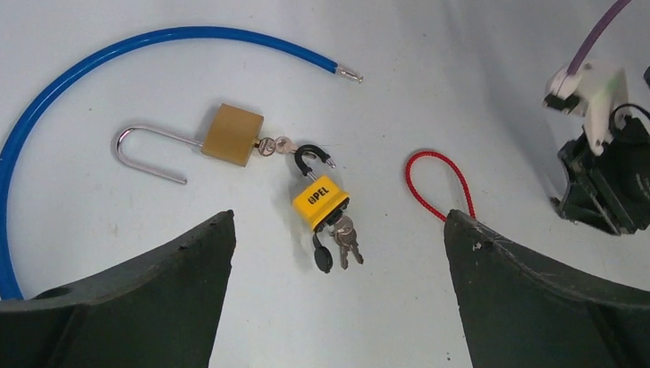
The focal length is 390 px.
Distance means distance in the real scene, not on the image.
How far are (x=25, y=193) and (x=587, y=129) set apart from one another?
1.643 feet

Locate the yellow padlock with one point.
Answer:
(320, 201)

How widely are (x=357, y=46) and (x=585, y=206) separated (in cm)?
30.4

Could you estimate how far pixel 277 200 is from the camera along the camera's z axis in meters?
0.39

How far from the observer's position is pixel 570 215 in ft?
1.33

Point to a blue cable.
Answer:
[185, 34]

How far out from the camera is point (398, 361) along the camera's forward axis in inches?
14.07

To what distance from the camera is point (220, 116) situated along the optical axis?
390 millimetres

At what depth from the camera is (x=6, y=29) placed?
0.40 meters

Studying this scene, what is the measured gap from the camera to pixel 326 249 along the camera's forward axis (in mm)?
353

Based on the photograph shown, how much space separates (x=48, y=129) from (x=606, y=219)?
54.2 centimetres

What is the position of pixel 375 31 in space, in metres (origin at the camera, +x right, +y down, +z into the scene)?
(0.062, -0.188, 0.466)

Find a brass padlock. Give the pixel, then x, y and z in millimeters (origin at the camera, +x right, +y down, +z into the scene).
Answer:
(232, 134), at (-92, -49, 386)

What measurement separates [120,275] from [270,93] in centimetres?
35.4

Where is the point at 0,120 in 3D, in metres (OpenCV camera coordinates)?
(-0.308, -0.061, 0.376)

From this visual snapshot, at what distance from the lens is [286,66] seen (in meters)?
0.43

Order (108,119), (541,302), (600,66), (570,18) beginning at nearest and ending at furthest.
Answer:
(541,302), (600,66), (108,119), (570,18)

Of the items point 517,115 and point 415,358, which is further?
point 517,115

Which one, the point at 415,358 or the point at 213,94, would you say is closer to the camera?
the point at 415,358

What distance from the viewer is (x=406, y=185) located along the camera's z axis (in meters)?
0.41
